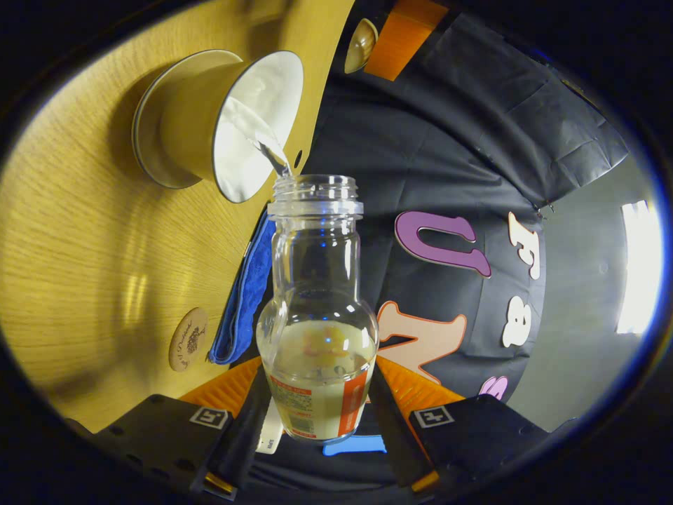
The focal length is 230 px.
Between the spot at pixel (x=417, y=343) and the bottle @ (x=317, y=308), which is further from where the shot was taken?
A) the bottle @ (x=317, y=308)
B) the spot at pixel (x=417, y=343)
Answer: B
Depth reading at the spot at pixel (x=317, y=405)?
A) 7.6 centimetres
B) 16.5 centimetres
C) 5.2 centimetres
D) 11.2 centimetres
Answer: A
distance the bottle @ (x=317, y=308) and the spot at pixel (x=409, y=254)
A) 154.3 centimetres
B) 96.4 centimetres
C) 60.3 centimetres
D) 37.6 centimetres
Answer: C
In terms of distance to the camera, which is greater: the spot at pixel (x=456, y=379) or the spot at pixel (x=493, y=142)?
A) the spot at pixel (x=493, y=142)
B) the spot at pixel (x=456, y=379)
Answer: A
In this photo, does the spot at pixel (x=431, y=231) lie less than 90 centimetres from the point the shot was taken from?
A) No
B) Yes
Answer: B
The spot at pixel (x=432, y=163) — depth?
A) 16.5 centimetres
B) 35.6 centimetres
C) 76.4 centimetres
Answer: C
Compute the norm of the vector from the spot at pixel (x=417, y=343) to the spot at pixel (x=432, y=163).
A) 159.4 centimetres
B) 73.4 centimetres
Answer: B
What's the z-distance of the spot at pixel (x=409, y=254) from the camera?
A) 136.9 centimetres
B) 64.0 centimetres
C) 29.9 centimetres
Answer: B
